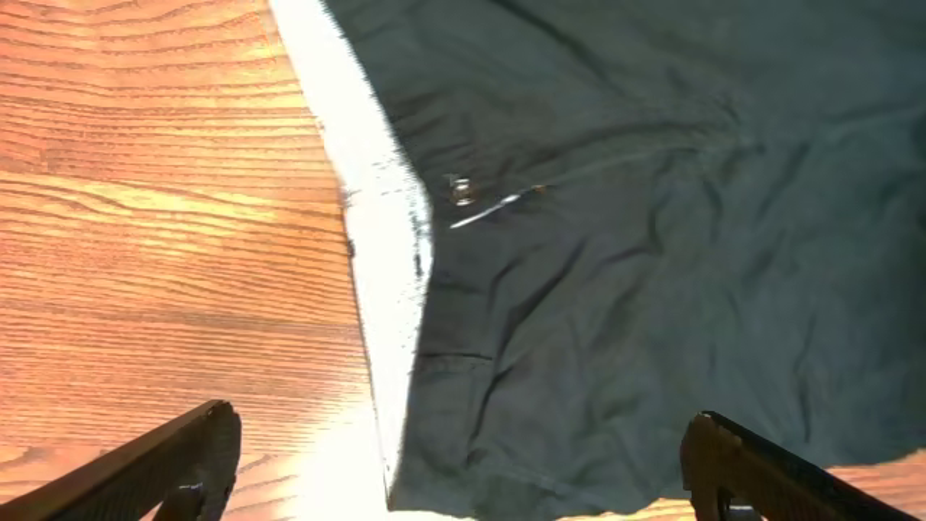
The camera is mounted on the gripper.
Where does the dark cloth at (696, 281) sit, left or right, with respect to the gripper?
right
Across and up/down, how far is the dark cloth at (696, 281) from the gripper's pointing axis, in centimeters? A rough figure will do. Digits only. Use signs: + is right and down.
[16, 8]
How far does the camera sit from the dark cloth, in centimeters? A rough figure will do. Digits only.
33
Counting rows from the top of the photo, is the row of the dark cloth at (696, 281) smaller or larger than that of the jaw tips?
smaller
